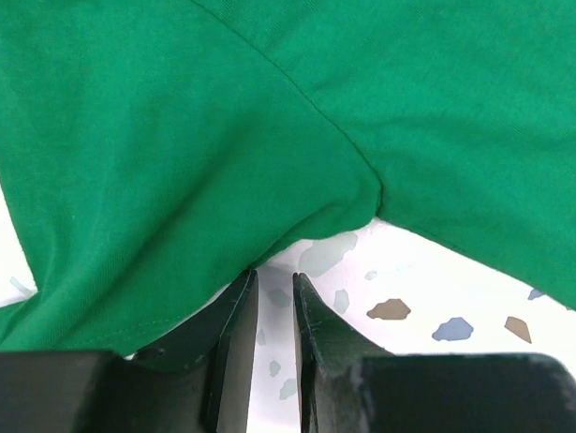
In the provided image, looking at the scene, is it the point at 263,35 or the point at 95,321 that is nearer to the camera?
the point at 263,35

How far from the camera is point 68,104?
139mm

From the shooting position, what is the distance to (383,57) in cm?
13.3

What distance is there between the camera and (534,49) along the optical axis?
134 millimetres

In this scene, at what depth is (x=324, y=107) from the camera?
0.443ft

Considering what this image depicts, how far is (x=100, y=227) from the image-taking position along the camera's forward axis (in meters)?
0.143

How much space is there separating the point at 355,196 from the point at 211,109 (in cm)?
6.3

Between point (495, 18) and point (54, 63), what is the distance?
163mm

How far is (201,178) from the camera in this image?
0.467 feet

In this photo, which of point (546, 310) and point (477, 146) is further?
point (546, 310)

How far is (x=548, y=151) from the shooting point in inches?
5.59

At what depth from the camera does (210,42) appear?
0.428 ft

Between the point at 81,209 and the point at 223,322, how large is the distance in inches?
3.60

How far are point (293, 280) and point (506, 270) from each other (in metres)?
0.094

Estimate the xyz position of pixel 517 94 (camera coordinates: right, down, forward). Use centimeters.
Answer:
(8.8, -4.7, 13.7)

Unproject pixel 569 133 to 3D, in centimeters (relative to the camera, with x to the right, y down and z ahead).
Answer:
(11.1, -3.3, 14.1)

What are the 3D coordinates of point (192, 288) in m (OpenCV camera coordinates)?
(-0.041, 0.031, 0.156)

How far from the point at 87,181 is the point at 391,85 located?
123 mm

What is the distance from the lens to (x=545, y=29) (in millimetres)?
133

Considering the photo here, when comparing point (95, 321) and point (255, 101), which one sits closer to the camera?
point (255, 101)

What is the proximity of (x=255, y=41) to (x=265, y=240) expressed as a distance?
7.5cm
